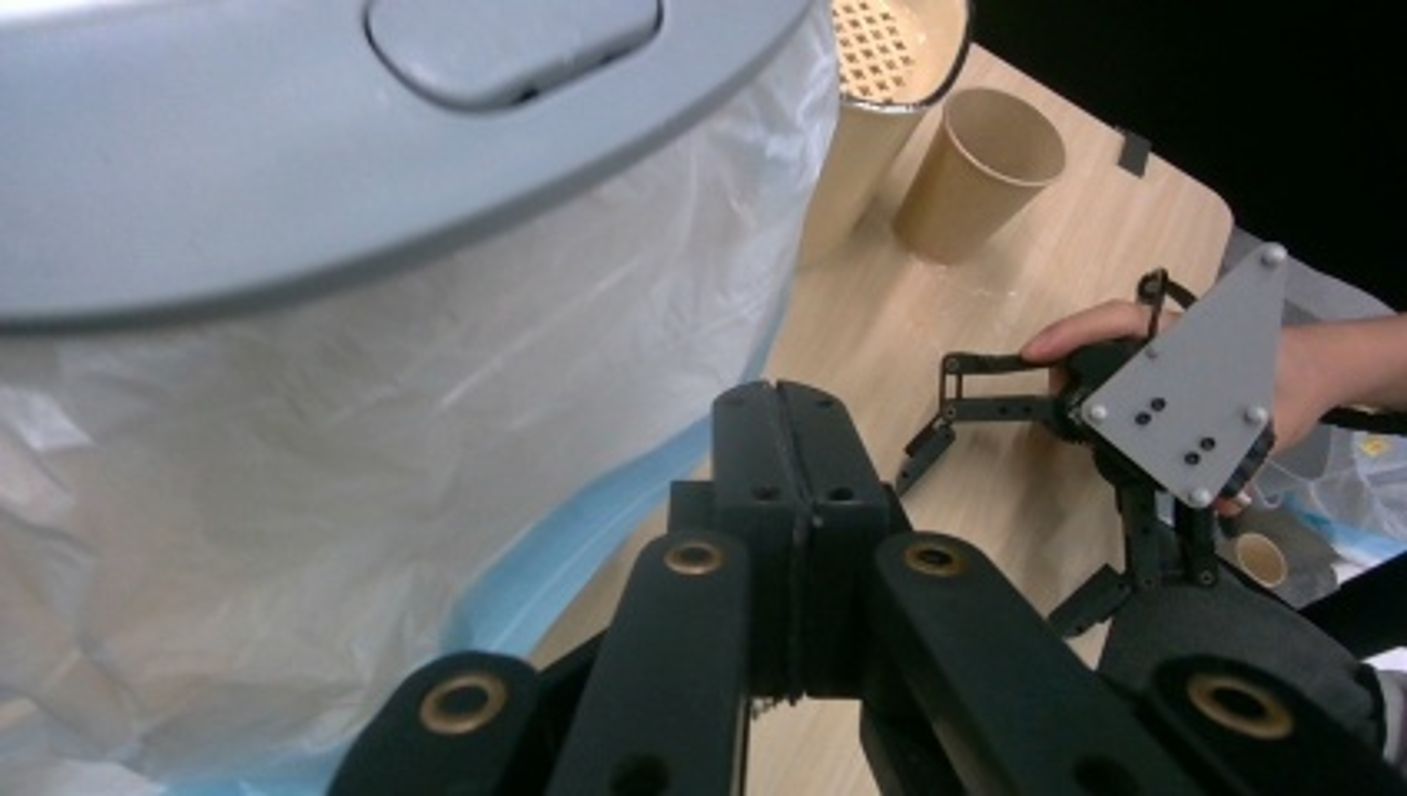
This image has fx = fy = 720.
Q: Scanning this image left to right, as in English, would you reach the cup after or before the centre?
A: after
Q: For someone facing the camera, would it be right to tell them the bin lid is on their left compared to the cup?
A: no
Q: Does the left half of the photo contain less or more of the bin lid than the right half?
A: more
